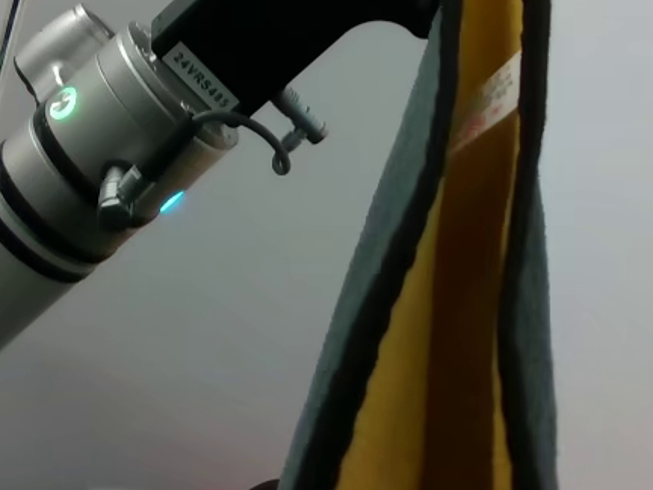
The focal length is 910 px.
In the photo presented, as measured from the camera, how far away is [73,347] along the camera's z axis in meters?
0.629

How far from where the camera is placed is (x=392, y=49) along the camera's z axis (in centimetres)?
76.7

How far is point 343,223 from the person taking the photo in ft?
2.423

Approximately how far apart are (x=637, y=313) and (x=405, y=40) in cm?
29.2

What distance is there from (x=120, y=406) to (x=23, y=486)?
0.082 metres

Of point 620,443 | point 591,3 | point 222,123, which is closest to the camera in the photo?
point 222,123

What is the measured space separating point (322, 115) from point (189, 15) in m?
0.422

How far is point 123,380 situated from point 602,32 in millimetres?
464

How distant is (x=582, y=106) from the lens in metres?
0.742

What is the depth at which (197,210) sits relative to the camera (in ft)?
2.213

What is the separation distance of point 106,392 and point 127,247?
0.339ft

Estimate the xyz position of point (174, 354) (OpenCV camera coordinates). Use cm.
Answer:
(-11.1, 8.0, 66.4)

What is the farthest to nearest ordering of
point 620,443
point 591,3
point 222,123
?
point 591,3, point 620,443, point 222,123

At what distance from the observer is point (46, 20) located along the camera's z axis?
62.6 centimetres

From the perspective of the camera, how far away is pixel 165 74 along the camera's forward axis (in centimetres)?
32.2

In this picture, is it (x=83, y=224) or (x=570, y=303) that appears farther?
(x=570, y=303)

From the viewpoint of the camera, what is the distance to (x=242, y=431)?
688mm

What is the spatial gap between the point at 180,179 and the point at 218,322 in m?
0.352

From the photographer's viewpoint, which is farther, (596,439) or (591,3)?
(591,3)

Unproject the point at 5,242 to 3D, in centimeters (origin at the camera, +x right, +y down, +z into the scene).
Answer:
(-12.4, -0.1, 35.0)

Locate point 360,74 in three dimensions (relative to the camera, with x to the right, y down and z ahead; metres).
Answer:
(0.028, -0.139, 0.750)

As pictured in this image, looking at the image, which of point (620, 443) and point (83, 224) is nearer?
point (83, 224)

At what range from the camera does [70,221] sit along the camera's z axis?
0.344 m
